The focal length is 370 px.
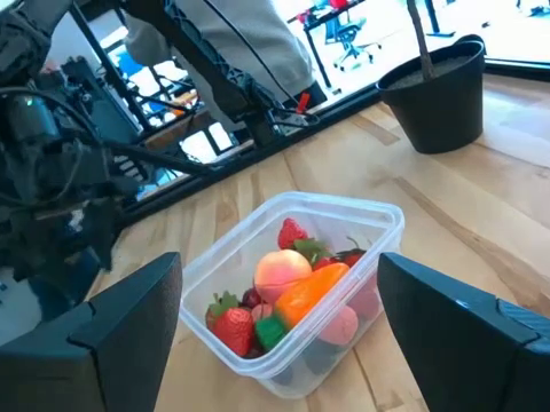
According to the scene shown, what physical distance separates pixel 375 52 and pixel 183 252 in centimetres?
468.7

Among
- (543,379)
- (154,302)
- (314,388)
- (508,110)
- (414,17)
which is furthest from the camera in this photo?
(508,110)

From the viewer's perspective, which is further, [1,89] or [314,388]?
[1,89]

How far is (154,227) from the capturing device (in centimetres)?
71.0

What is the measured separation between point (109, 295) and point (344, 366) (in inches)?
9.55

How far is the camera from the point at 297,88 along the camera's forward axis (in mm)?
918

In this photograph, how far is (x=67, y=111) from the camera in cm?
35.0

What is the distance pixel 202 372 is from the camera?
0.335 meters

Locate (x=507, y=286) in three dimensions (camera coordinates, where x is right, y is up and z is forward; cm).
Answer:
(17.0, -5.9, 28.1)

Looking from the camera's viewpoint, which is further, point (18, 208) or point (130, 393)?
point (18, 208)

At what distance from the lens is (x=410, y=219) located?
392 millimetres

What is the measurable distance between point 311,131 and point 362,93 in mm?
135

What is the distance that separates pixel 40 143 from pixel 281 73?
66.3 centimetres

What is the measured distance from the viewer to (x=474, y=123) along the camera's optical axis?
1.494ft

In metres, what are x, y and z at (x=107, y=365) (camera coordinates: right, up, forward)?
(-0.027, -0.026, 0.059)

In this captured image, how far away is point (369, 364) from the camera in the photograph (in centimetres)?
27.1

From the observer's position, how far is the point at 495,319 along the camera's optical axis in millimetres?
68

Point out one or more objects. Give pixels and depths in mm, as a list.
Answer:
- round pink-orange fruit (283, 271): 315 mm
